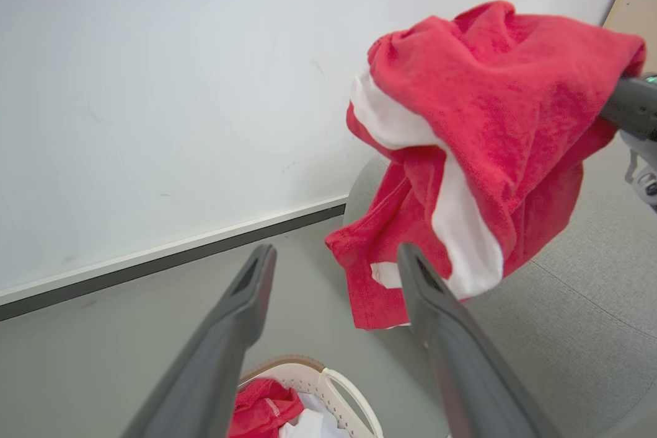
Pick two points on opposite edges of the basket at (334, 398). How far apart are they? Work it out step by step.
True span ≈ 17.1 cm
Edges: (258, 366), (377, 417)
Apparent span = √((377 − 258)² + (417 − 366)²) = 129 px
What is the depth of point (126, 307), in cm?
63.4
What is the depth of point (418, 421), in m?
0.530
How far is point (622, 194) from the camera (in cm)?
48.6
